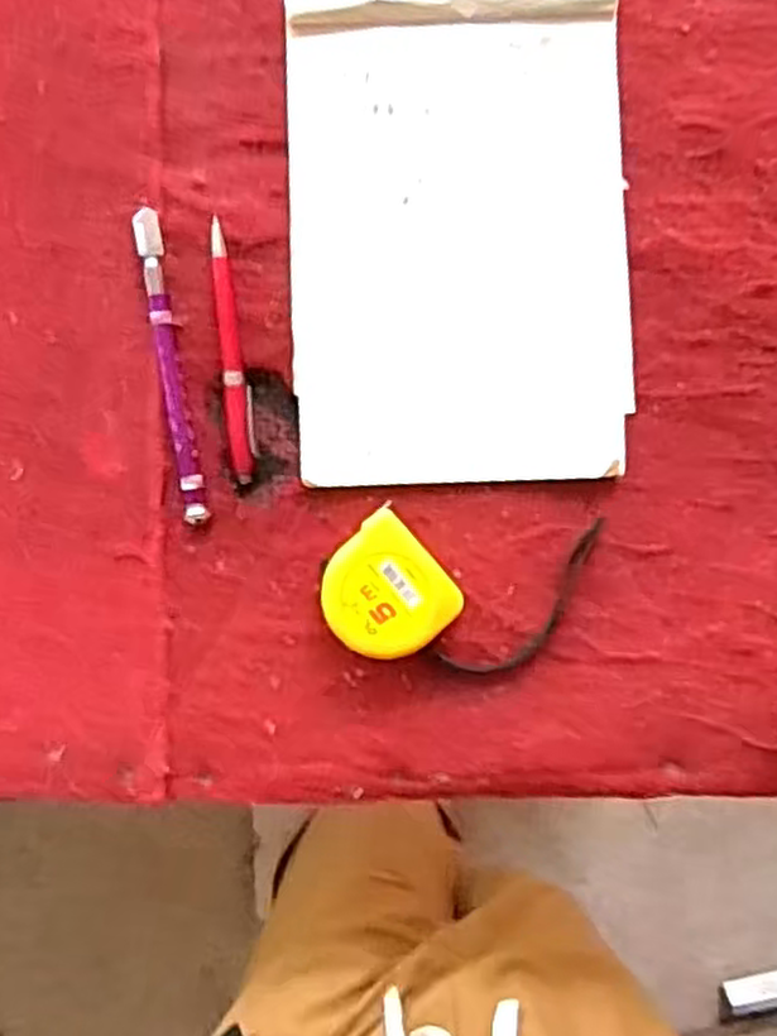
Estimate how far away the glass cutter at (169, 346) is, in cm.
48.0
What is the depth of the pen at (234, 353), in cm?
48.3
